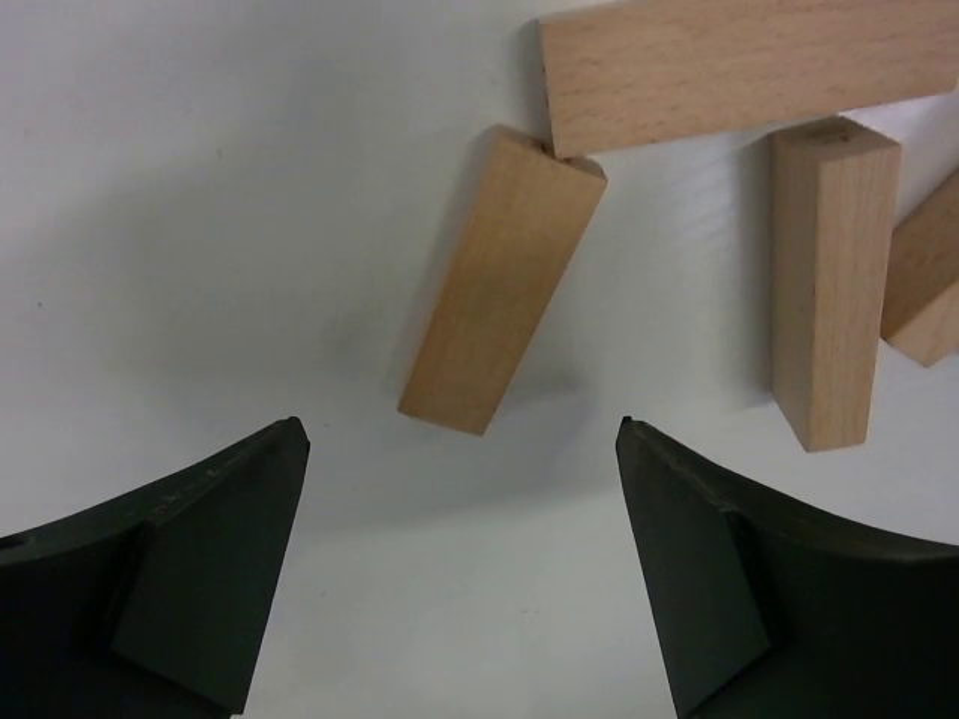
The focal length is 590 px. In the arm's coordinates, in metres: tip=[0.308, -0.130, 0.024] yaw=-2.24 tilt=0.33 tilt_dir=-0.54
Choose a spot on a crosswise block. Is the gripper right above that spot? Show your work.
Crosswise block: at (749, 68)
Where the gripper would land: (461, 412)
Gap right in the picture: about 0.056 m
Gap up in the picture: about 0.084 m
Picture right, in the arm's axes = (cos(yaw), sin(yaw)) = (cos(-2.24), sin(-2.24)) = (-0.620, -0.784)
Picture up, in the arm's axes = (-sin(yaw), cos(yaw)) = (0.784, -0.620)
Move = gap right * picture right + gap up * picture up = 0.056 * (-0.620, -0.784) + 0.084 * (0.784, -0.620) = (0.031, -0.096) m
New position = tip + move = (0.308, -0.130) + (0.031, -0.096) = (0.339, -0.226) m
Distance to move = sqrt(0.031^2 + (-0.096)^2) = 0.101 m
Lined up (within 0.02 m)? 0.101 >= 0.02, so no
